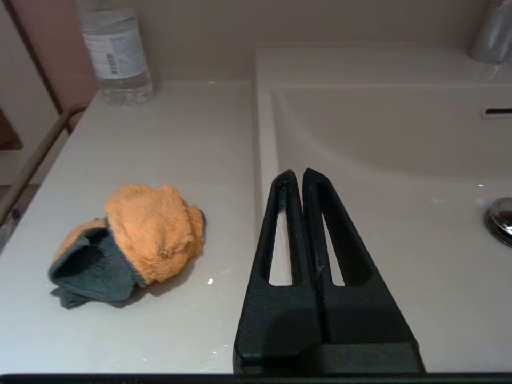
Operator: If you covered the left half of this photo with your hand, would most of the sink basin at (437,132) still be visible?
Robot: yes
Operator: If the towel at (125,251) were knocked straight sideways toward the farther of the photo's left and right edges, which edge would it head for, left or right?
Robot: right
